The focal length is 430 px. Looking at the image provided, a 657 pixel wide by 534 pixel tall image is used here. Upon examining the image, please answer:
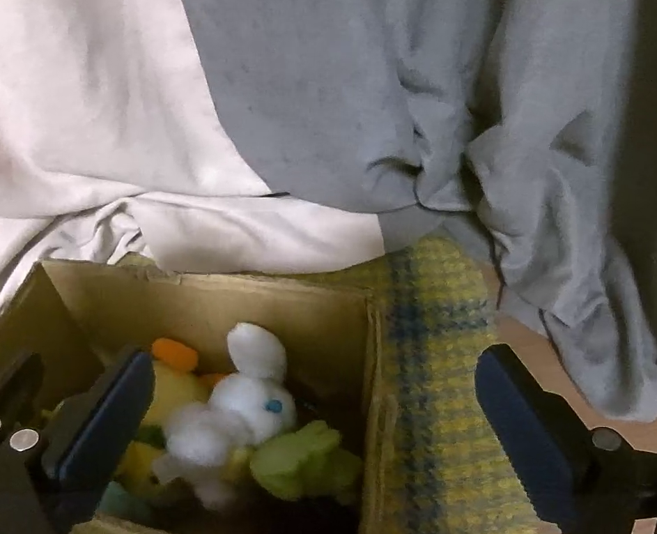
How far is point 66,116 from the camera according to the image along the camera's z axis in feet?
1.002

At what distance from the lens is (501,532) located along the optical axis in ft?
0.838

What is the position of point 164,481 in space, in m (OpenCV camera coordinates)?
(-0.100, 0.137, 0.232)

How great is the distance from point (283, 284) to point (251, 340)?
0.041 m

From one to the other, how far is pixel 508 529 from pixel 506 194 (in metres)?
0.257

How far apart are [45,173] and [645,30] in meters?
0.590

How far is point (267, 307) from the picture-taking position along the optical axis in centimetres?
25.0

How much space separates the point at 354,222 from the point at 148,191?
0.220 m

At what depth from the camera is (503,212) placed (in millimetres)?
334

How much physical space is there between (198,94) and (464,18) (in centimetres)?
25.5

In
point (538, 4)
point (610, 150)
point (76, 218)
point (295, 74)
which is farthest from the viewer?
point (76, 218)

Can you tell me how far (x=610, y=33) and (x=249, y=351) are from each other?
0.381 metres

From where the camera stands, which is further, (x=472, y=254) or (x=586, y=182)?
(x=472, y=254)

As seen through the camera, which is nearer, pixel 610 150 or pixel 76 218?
pixel 610 150

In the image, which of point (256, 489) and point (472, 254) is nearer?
point (256, 489)

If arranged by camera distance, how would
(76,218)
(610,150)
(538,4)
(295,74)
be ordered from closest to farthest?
(538,4)
(295,74)
(610,150)
(76,218)

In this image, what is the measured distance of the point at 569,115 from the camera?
24.9 centimetres

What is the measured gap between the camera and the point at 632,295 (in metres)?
0.332

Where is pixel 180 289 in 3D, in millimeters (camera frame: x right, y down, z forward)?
(-88, 15, 248)

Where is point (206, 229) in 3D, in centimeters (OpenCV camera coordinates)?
(-12.8, -3.9, 43.9)

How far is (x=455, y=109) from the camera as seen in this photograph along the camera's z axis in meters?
0.333

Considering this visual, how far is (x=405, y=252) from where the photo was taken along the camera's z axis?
0.474 metres

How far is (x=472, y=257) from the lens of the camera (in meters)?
0.464
